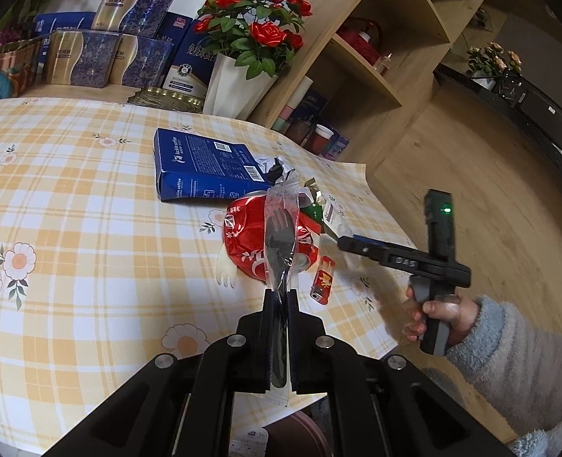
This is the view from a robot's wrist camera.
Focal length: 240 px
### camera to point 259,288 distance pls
9.5 in

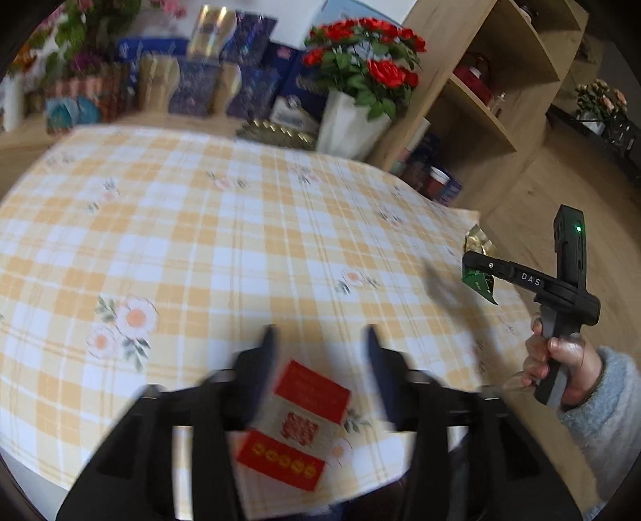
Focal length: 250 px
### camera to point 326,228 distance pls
13.7 in

